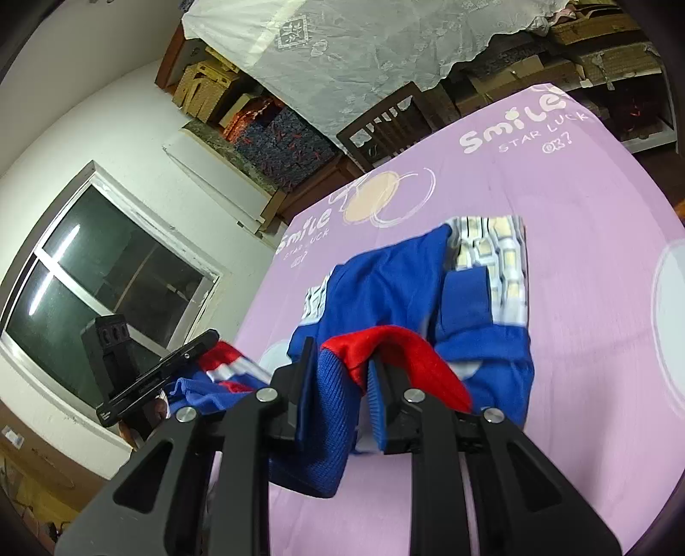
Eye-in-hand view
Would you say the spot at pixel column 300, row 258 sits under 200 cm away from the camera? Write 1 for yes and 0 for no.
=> 1
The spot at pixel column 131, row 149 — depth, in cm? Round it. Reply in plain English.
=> From the lens, the spot at pixel column 131, row 149 is about 106 cm away.
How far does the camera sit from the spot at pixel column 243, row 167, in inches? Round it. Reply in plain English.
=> The spot at pixel column 243, row 167 lies at roughly 61 in from the camera.
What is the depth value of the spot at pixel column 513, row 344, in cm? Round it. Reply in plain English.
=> Seen from the camera, the spot at pixel column 513, row 344 lies at a depth of 18 cm.
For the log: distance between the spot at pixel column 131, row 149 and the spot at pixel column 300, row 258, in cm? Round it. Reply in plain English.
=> The estimated distance from the spot at pixel column 300, row 258 to the spot at pixel column 131, row 149 is 141 cm.
